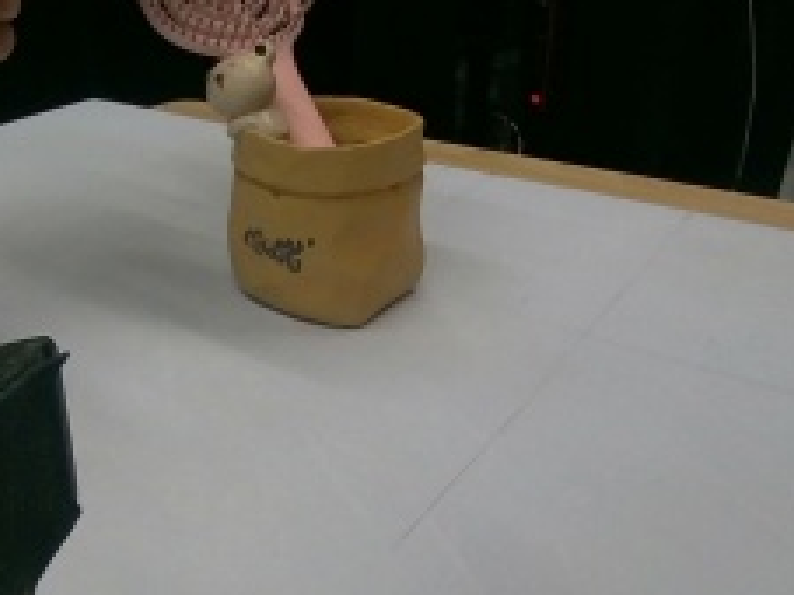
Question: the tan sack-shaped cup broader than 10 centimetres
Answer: no

